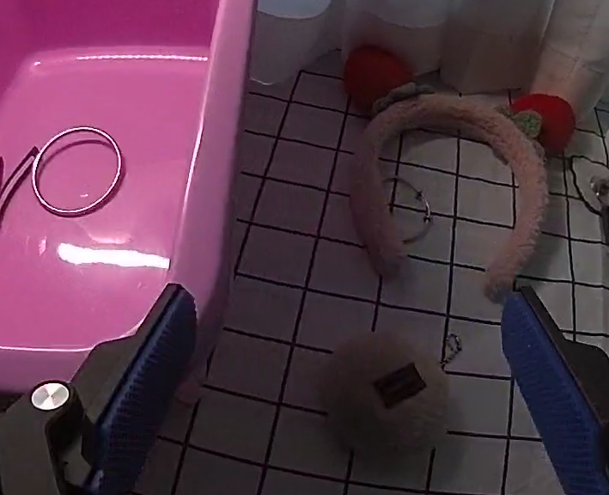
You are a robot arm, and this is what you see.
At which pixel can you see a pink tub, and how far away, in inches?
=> 230,64, 7 inches
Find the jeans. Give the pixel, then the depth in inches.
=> I can't spot any jeans.
